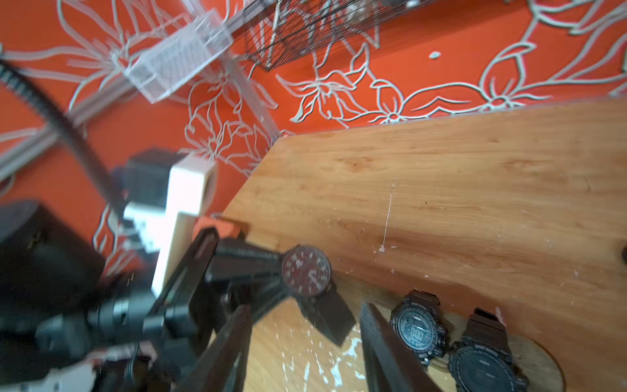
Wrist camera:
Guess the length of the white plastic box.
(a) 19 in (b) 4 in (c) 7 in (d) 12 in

(d)

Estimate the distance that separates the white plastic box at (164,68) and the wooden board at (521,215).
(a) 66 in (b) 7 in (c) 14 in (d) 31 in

(d)

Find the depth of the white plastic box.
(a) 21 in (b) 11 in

(a)

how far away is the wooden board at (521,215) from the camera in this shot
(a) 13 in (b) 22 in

(a)

